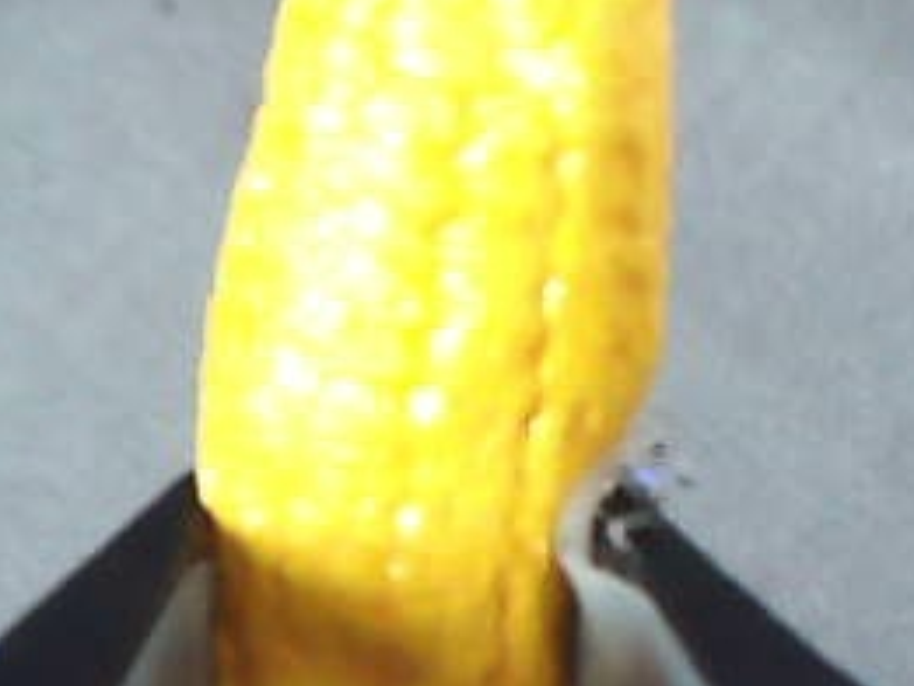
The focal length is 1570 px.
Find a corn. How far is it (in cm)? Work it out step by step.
Pixel: (432, 330)
Endpoints: (202, 404), (618, 436)
Size in the image = √((618 - 202)² + (436 - 404)²) = 417 px
Real size ≈ 3.1 cm
Distance from the camera = focal length × real size / size in the image = 1570 × 3.1 / 417 = 11.7 cm
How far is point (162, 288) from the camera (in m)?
0.41
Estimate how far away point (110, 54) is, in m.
0.44
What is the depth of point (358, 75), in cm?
11.2
